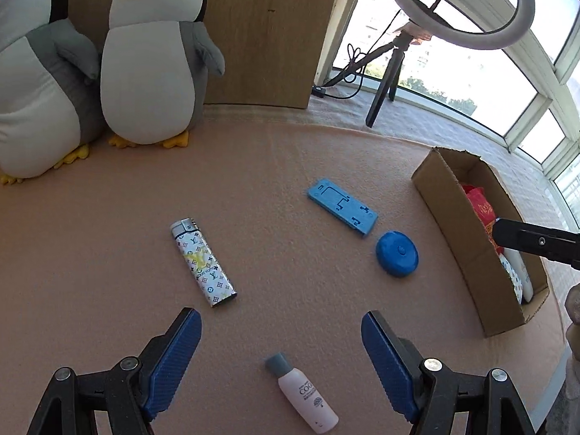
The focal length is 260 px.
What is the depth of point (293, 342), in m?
0.19
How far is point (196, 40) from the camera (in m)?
0.19
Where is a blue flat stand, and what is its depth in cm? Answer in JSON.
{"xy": [341, 206], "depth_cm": 26.0}
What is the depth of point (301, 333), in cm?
19.2
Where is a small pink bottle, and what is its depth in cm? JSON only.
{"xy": [305, 393], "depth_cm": 15.4}
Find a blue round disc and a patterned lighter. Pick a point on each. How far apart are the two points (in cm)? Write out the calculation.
Blue round disc: pixel (397, 253), depth ≈ 23.6 cm
Patterned lighter: pixel (203, 262), depth ≈ 19.5 cm
Gap across the image ≈ 17.8 cm
Depth gap = 23.6 − 19.5 = 4.1 cm
Distance = √(gap across the image² + depth gap²) = √(17.8² + 4.1²) = 18.3 cm
